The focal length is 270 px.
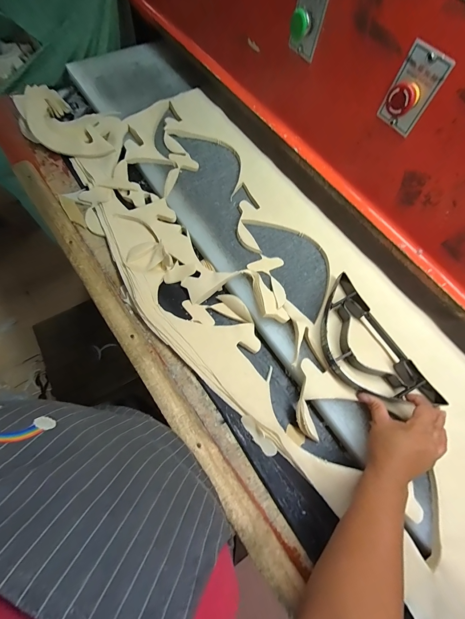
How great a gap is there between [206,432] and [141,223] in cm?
42.9

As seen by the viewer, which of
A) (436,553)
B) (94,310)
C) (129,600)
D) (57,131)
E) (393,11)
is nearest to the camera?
(129,600)

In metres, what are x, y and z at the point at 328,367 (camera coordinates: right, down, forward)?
(0.164, 0.098, 0.467)

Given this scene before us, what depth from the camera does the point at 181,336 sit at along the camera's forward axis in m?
0.49

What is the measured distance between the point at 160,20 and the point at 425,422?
1124 mm

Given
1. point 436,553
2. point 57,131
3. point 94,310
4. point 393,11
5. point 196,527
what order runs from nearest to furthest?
point 196,527, point 393,11, point 436,553, point 57,131, point 94,310

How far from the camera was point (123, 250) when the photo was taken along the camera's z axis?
547 mm

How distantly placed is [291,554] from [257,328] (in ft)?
1.11

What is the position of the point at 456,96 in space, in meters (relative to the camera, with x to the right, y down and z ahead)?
(0.275, -0.262, 0.337)

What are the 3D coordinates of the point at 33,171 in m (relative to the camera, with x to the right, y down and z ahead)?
(-0.399, -0.278, 0.552)

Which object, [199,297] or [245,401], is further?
[199,297]

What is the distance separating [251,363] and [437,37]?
49.7 cm

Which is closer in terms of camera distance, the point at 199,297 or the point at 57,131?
the point at 199,297

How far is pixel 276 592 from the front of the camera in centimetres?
34.5

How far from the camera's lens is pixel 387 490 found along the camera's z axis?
35.7 centimetres

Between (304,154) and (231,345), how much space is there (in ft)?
1.35

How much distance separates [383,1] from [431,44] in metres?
0.09

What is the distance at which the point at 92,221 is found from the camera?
58.8 centimetres

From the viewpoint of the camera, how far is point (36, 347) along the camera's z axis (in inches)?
54.28

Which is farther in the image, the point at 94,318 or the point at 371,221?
the point at 94,318

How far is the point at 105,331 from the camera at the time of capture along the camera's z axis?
1.38 m

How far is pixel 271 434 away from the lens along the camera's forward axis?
438mm

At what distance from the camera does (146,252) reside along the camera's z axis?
0.55 m
